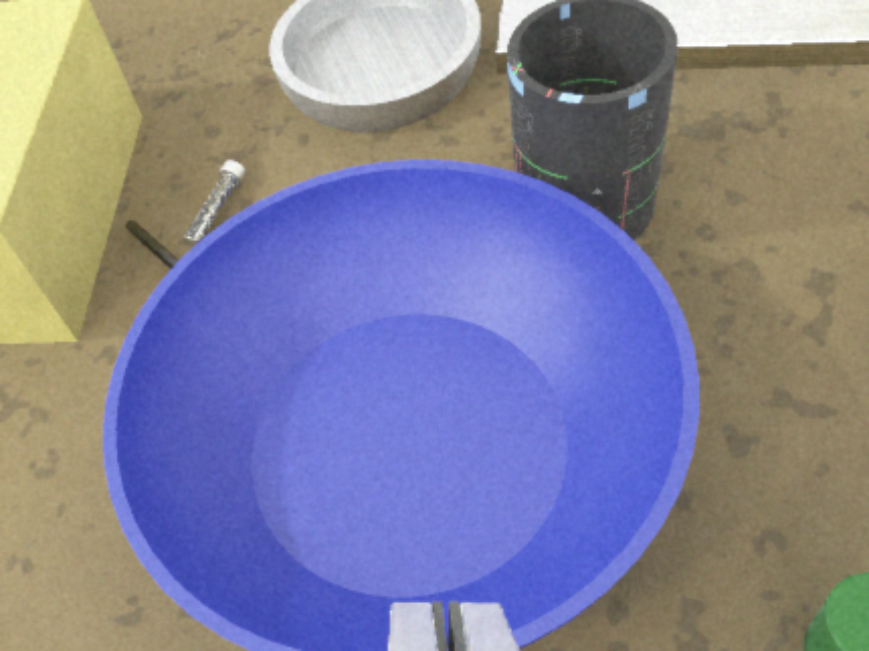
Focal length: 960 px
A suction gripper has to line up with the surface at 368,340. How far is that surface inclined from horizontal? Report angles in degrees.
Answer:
0°.
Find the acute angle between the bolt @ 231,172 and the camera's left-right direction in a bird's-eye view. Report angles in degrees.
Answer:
70°.
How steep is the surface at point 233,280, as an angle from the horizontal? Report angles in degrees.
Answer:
59°.
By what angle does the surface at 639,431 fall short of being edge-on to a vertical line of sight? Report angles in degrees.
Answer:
38°.
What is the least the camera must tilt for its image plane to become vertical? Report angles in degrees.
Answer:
54°.
